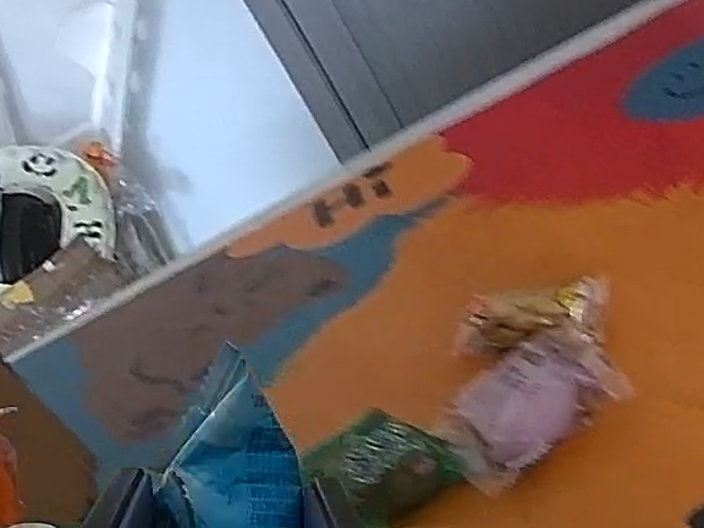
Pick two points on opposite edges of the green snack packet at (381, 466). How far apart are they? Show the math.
Physical size: about 3.6 cm
Edge pixels: (352, 424), (412, 510)
Size in pixels = sqrt((412 - 352)^2 + (510 - 424)^2) = 105 px
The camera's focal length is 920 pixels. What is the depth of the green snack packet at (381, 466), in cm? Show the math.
Distance from the camera = focal length * physical size / size in pixels = 920 * 3.6 / 105 = 31.5 cm
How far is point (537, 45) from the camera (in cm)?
189.9
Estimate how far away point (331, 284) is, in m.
0.468
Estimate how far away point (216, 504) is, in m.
0.128
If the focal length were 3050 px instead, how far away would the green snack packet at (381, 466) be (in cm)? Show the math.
Distance from the camera = focal length * physical size / size in pixels = 3050 * 3.6 / 105 = 104.6 cm
